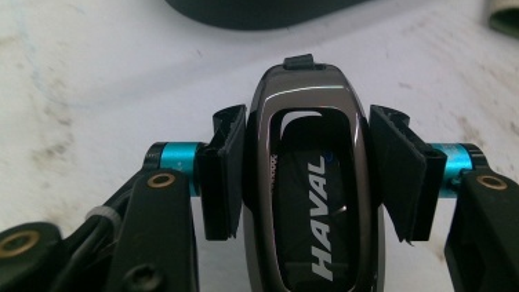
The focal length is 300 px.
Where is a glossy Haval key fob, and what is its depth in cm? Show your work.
Location: (312, 221)
Edge pixels: (245, 173), (369, 173)
Size in pixels = 369 - 245 = 124 px
Actual size ≈ 3.9 cm
Distance = focal length · actual size / size in pixels = 300 · 3.9 / 124 = 9.4 cm
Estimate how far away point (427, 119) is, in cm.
17.7
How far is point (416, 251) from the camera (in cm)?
13.7
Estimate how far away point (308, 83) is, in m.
0.106
